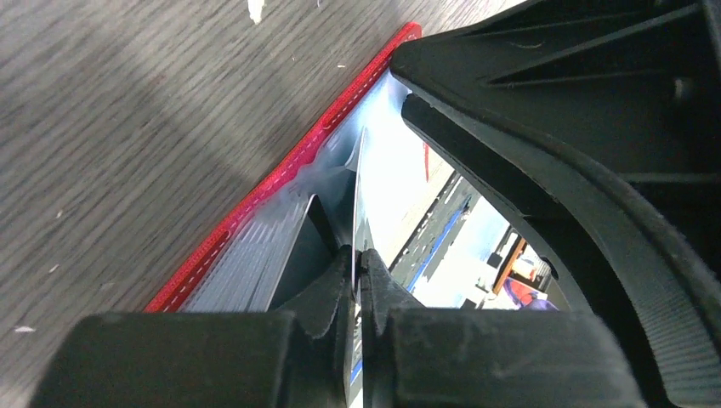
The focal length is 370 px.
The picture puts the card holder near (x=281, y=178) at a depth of 11.0 cm.
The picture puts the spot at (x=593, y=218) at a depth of 7.7 cm.
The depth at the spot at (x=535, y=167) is 8.9 cm.
